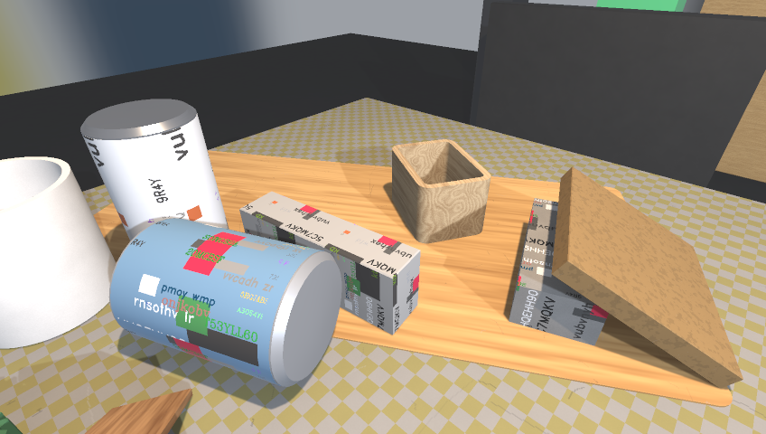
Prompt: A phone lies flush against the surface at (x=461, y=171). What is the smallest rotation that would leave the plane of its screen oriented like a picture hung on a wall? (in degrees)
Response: 0

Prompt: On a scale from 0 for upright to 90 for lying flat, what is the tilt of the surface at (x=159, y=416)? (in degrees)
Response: 54

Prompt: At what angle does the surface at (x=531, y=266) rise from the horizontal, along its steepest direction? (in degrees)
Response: 0

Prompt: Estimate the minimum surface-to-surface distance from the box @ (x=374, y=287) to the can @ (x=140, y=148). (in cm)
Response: 1.5

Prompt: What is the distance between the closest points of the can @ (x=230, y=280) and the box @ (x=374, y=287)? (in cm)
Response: 0.5

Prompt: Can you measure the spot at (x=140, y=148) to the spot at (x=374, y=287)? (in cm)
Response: 16.0

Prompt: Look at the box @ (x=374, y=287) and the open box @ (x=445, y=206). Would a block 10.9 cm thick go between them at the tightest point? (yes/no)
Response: no

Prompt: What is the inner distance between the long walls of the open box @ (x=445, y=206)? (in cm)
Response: 5.2

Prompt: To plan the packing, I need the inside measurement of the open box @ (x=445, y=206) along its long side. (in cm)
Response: 7.6

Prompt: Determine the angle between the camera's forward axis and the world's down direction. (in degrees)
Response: 57

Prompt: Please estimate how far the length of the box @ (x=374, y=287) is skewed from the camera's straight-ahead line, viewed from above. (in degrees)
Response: 55

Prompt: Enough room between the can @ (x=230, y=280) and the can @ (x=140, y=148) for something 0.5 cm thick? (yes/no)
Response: no

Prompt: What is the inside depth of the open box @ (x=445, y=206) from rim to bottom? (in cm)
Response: 4.8

